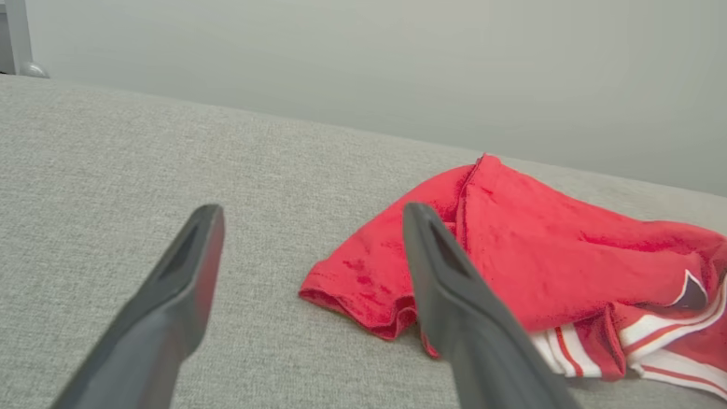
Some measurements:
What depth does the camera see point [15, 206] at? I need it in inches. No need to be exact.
9 in.
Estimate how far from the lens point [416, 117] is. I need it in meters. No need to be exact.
0.69 m.
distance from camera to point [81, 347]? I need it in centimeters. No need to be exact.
18 cm.
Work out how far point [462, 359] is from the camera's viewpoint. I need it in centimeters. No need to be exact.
8 cm.
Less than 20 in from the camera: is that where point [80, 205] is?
Yes.
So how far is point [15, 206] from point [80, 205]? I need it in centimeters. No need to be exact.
3 cm.
